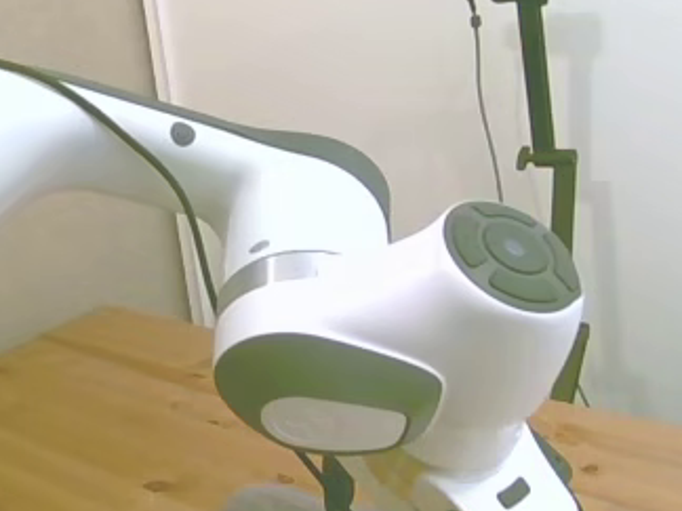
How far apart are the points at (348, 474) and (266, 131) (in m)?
0.266
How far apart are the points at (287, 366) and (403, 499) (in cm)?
20.0
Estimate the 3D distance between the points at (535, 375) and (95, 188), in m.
0.245
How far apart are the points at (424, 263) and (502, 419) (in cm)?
9.7
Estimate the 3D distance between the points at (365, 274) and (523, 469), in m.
0.167
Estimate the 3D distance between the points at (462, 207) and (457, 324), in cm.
5.8
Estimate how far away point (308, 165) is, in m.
0.458
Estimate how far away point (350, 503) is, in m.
0.637
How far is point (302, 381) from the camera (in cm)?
37.9
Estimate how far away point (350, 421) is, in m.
0.394
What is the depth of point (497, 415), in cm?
40.7
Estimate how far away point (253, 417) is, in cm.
40.5
